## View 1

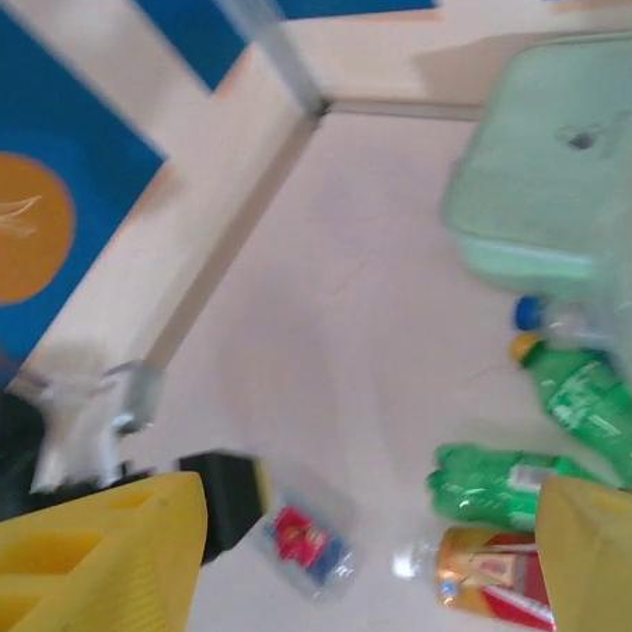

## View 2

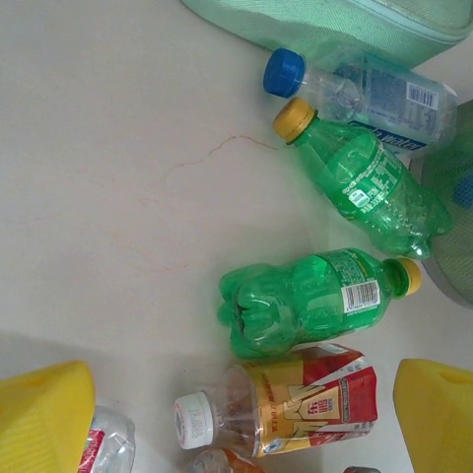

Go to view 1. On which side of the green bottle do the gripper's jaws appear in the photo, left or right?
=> left
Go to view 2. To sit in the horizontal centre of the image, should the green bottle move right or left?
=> left
